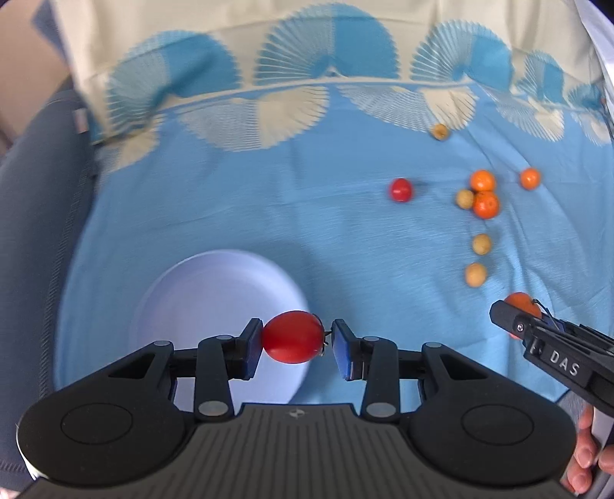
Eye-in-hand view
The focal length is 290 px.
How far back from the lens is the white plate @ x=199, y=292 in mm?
307
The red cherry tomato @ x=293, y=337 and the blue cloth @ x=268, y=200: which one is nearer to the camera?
red cherry tomato
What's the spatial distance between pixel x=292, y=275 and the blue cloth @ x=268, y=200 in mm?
110
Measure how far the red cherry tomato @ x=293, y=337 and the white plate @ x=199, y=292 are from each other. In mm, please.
206
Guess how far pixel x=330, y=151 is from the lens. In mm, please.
392
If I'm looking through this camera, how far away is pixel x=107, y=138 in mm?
429
